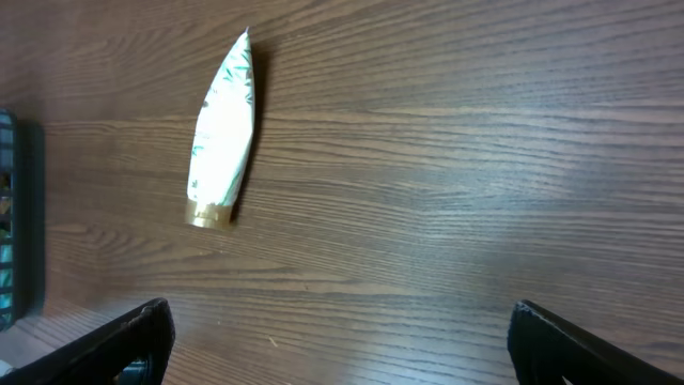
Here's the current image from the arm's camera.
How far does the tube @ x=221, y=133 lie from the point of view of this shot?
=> 36.3 centimetres.
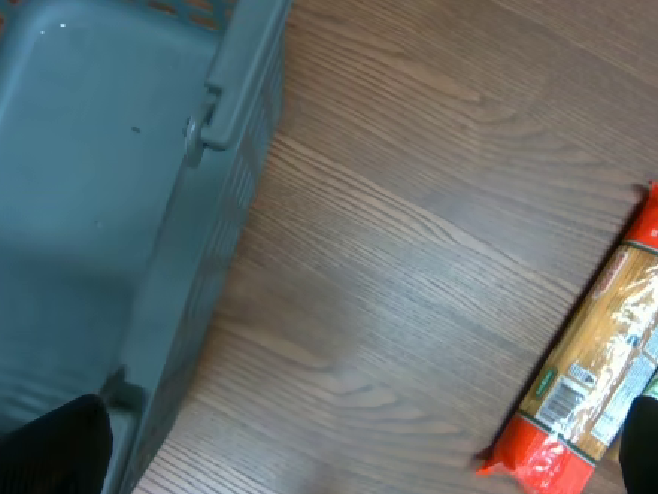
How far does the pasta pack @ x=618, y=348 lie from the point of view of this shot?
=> 39.2 centimetres.
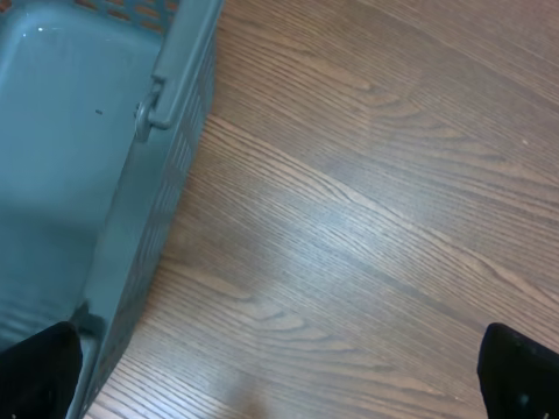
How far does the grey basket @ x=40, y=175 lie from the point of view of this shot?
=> 40.4 centimetres.
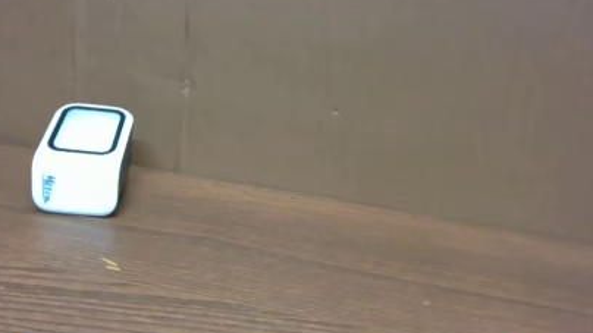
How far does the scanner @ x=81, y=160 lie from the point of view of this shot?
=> 48.3 centimetres.
